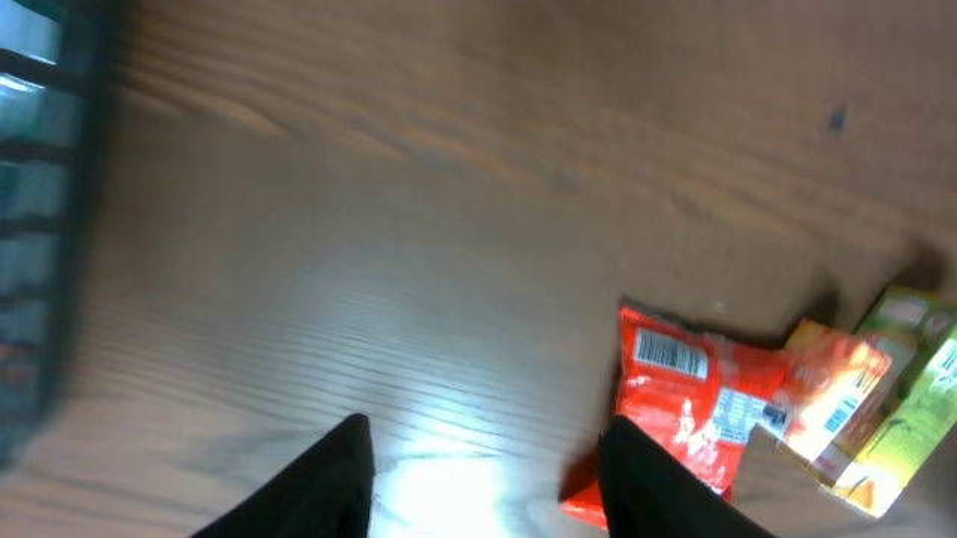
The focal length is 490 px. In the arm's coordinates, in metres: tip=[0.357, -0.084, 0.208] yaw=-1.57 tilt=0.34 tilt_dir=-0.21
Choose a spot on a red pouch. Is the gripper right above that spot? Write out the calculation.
Red pouch: at (699, 383)
Going straight down, the gripper lands at: (455, 280)
Error right in the picture ≈ 0.144 m
Error up in the picture ≈ -0.055 m
Picture right, in the arm's axes = (cos(yaw), sin(yaw)) = (cos(-1.57), sin(-1.57)) = (0.001, -1.000)
Picture up, in the arm's axes = (-sin(yaw), cos(yaw)) = (1.000, 0.001)
Move = error right × picture right + error up × picture up = 0.144 × (0.001, -1.000) + (-0.055) × (1.000, 0.001) = (-0.055, -0.144) m
New position = tip + move = (0.357, -0.084) + (-0.055, -0.144) = (0.302, -0.228) m
Length of the move = √((-0.055)² + (-0.144)²) = 0.154 m
Lined up (within 0.02 m)? 0.154 ≥ 0.02, so no
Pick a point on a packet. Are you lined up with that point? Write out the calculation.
Packet: at (839, 366)
Going straight down, the gripper lands at: (455, 280)
Error right in the picture ≈ 0.220 m
Error up in the picture ≈ -0.041 m
Picture right, in the arm's axes = (cos(yaw), sin(yaw)) = (cos(-1.57), sin(-1.57)) = (0.001, -1.000)
Picture up, in the arm's axes = (-sin(yaw), cos(yaw)) = (1.000, 0.001)
Move = error right × picture right + error up × picture up = 0.220 × (0.001, -1.000) + (-0.041) × (1.000, 0.001) = (-0.041, -0.220) m
New position = tip + move = (0.357, -0.084) + (-0.041, -0.220) = (0.316, -0.304) m
Length of the move = √((-0.041)² + (-0.220)²) = 0.224 m
Lined up (within 0.02 m)? 0.224 ≥ 0.02, so no
